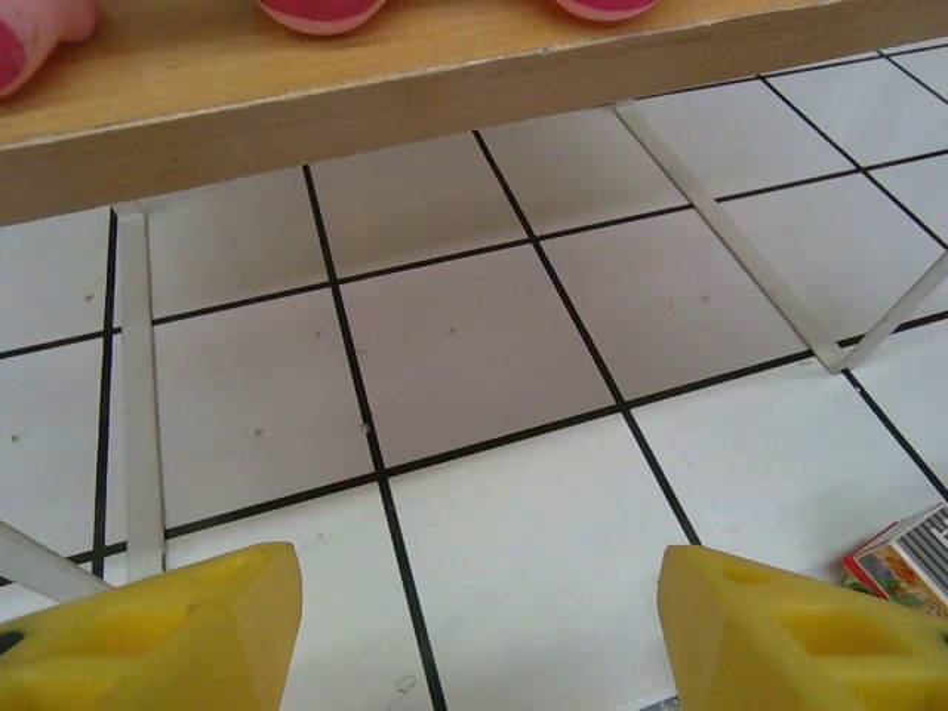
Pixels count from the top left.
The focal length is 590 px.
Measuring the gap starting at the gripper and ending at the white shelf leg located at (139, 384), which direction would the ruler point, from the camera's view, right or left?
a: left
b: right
a
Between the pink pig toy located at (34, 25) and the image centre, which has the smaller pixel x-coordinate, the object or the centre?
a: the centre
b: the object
b
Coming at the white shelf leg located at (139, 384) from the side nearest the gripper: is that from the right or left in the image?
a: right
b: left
a
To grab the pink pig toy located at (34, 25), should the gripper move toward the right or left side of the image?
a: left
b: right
a
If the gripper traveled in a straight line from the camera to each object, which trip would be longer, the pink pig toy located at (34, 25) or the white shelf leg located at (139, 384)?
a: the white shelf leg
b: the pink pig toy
a
